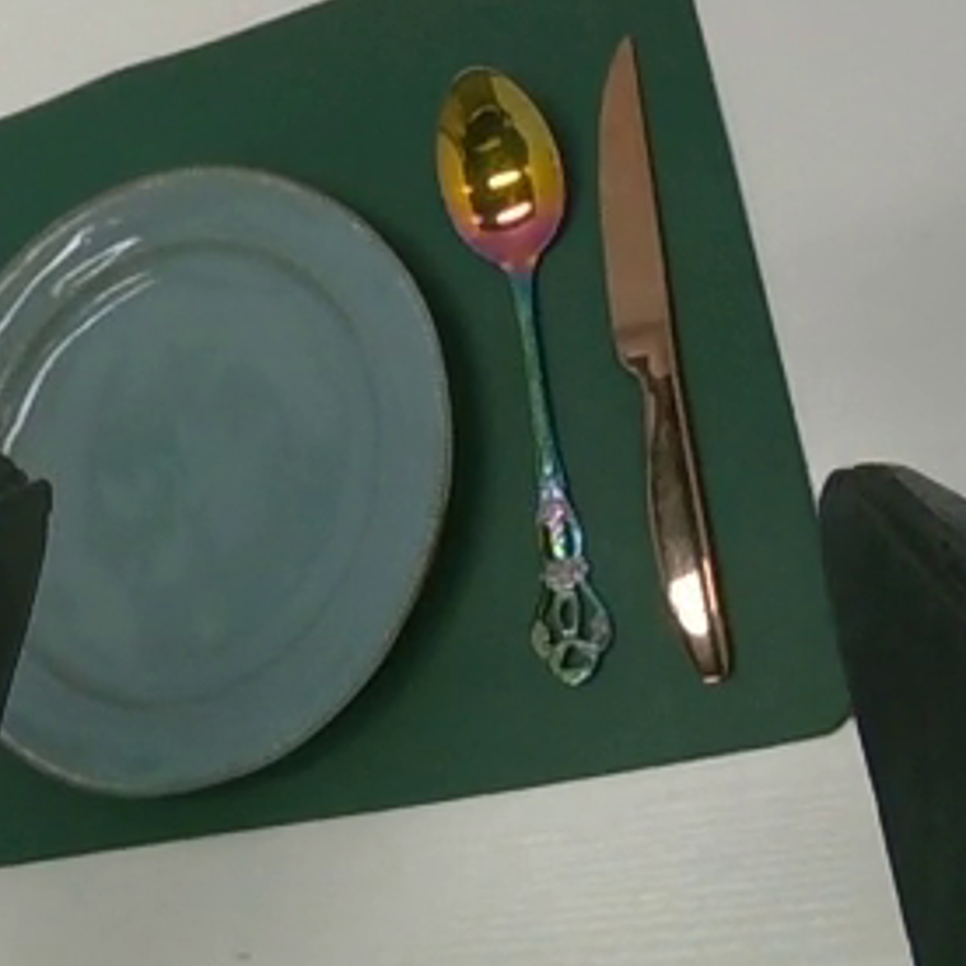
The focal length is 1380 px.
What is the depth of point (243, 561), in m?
0.473
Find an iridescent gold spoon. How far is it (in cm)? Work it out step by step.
Location: (502, 173)
Edge pixels: (478, 68), (599, 661)
Size in the image = √((599 − 478)² + (661 − 68)²) = 605 px
Real size ≈ 19.8 cm
Distance from the camera = focal length × real size / size in the image = 1380 × 19.8 / 605 = 45.2 cm
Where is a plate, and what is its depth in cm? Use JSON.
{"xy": [204, 355], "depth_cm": 50.2}
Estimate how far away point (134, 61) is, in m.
0.565
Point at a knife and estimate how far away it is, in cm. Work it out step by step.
Location: (642, 309)
Edge pixels: (605, 78), (701, 676)
Size in the image = √((701 − 605)² + (676 − 78)²) = 606 px
Real size ≈ 20.2 cm
Distance from the camera = focal length × real size / size in the image = 1380 × 20.2 / 606 = 46.0 cm
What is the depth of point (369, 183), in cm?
50.5
